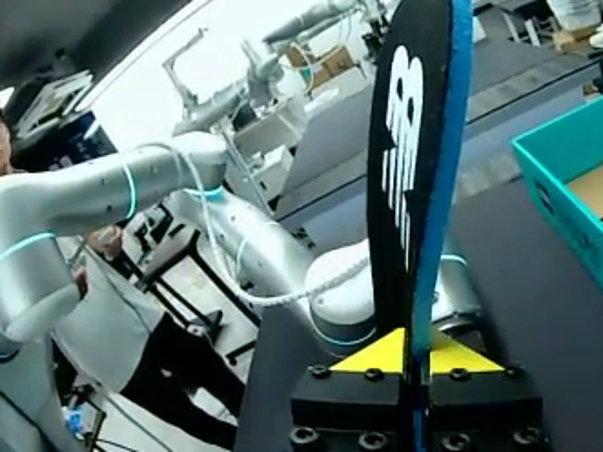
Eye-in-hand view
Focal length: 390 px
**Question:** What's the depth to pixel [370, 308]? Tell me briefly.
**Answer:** It's roughly 45.5 centimeters from the lens.

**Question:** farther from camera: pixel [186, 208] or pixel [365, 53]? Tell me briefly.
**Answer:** Pixel [365, 53] is further.

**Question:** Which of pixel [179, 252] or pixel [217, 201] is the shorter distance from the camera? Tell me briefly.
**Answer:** Going with pixel [217, 201].

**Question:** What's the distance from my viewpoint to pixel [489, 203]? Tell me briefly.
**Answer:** The camera is 71.3 centimeters from pixel [489, 203].

